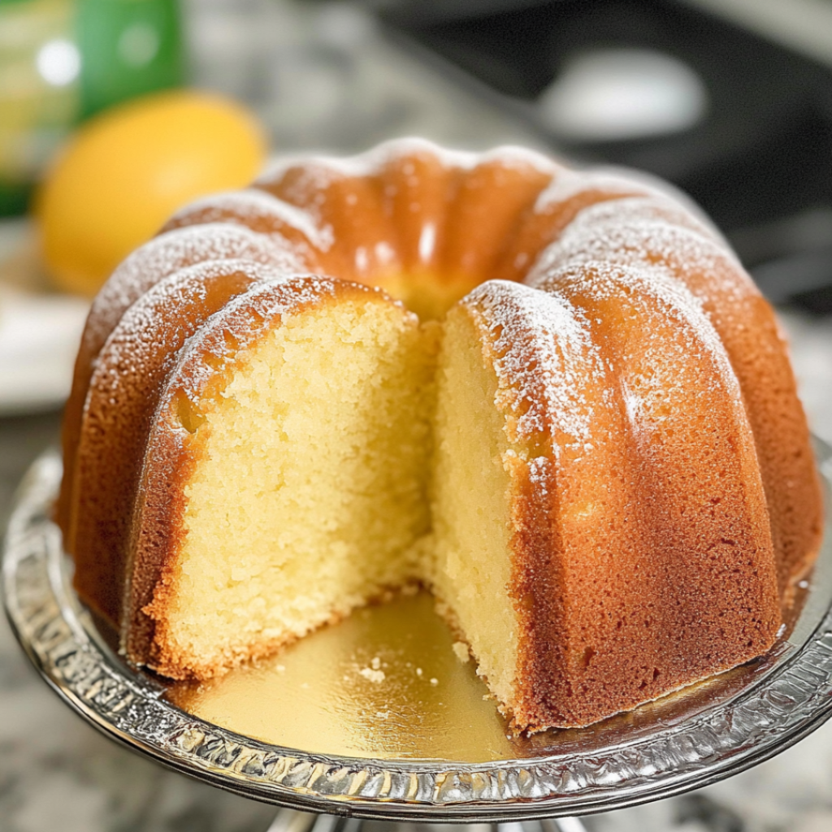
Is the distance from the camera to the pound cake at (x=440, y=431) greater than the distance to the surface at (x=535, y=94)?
No.

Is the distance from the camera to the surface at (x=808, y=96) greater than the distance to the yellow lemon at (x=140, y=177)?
Yes.

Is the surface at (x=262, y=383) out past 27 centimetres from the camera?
Yes.

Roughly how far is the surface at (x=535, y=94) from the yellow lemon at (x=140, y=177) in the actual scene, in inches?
It comes to 13 inches.

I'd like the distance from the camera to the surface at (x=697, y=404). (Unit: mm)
I'd estimate 440 millimetres.

